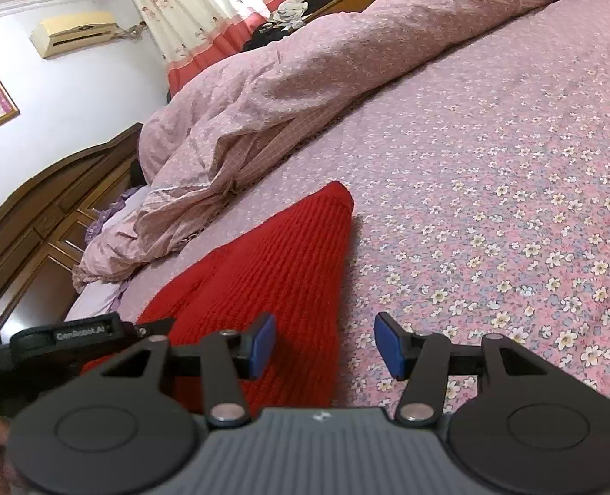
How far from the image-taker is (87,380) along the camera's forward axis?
60mm

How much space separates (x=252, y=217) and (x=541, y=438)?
0.54 meters

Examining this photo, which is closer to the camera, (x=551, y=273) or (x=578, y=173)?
(x=551, y=273)

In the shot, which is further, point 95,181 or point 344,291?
point 95,181

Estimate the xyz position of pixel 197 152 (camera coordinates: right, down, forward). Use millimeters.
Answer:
(-259, -225, 720)

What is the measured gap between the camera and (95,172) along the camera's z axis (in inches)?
60.06

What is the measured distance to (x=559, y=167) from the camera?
0.19 metres

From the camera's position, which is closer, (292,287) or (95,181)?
(292,287)

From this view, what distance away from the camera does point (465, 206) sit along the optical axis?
23.5cm

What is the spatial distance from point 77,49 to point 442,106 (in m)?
2.59

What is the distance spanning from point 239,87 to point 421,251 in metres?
1.02

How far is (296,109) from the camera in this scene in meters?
0.59

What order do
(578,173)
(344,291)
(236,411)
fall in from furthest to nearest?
1. (344,291)
2. (578,173)
3. (236,411)

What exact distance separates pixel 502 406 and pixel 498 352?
2.6 cm

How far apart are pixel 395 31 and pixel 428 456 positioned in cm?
64.3

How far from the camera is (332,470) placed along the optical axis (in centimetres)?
4.2

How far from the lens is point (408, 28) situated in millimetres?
481

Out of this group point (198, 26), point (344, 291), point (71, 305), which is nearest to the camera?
point (344, 291)

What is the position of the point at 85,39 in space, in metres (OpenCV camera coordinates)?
(-1.678, -1.533, 1.613)

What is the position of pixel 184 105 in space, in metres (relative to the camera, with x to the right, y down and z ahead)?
(-0.468, -0.539, 1.096)

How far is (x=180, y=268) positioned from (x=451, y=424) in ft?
2.11

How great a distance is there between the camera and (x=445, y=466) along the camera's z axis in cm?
4.0

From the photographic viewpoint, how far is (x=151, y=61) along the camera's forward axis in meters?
2.30
